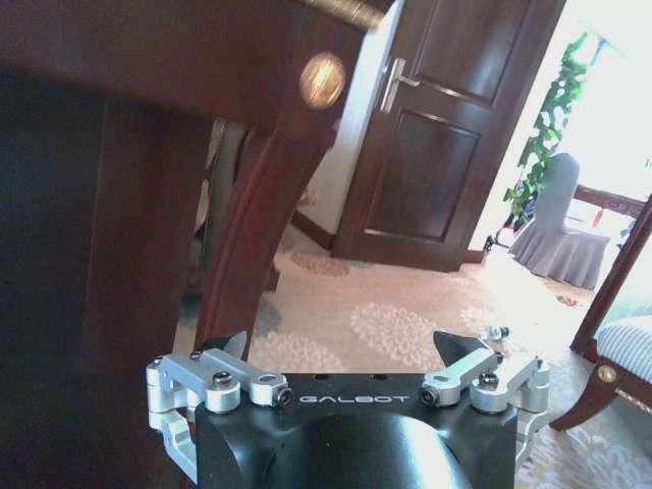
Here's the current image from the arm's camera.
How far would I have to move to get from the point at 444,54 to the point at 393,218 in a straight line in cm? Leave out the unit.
78

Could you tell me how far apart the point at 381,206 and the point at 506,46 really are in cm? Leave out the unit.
93

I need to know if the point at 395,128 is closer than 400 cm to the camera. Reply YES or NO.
YES.

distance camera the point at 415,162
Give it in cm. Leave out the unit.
193

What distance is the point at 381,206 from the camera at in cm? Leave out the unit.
197

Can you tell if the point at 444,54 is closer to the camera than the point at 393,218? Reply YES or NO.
YES.

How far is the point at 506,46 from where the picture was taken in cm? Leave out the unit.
183

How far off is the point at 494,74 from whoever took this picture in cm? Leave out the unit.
186

